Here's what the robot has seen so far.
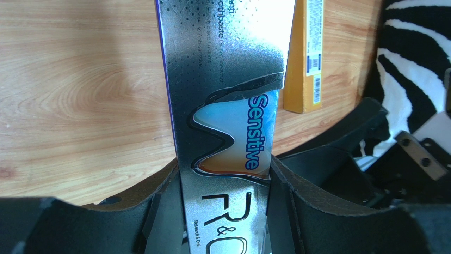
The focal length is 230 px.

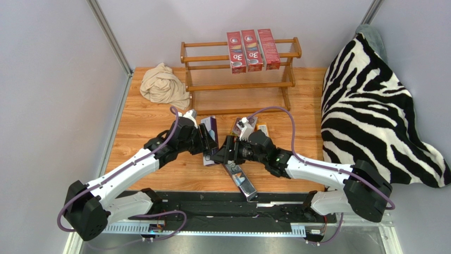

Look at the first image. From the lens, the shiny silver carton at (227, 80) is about 86 mm away.
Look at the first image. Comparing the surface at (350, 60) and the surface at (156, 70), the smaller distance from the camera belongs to the surface at (156, 70).
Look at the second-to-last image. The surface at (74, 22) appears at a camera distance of 190 mm.
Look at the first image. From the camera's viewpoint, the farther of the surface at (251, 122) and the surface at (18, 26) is the surface at (18, 26).
